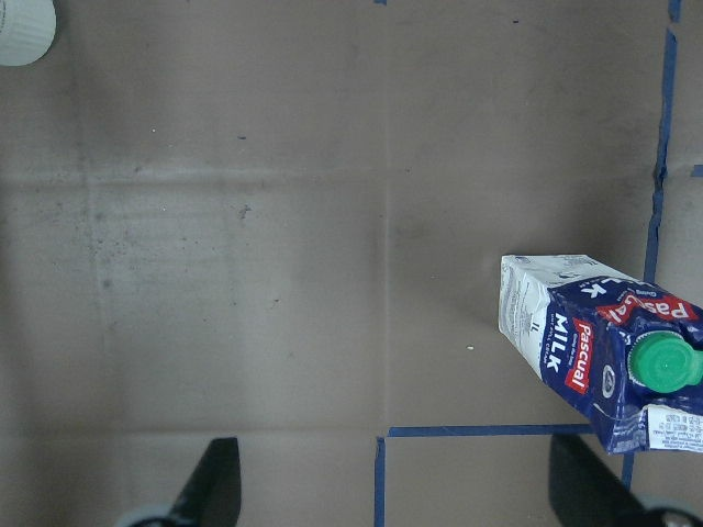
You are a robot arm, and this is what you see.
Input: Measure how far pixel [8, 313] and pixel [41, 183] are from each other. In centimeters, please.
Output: 12.1 centimeters
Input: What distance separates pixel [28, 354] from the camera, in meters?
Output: 0.457 meters
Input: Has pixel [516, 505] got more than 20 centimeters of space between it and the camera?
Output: yes
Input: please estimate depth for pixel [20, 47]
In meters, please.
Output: 0.390 meters
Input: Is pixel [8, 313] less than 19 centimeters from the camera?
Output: no
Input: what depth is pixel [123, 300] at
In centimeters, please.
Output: 44.8 centimeters
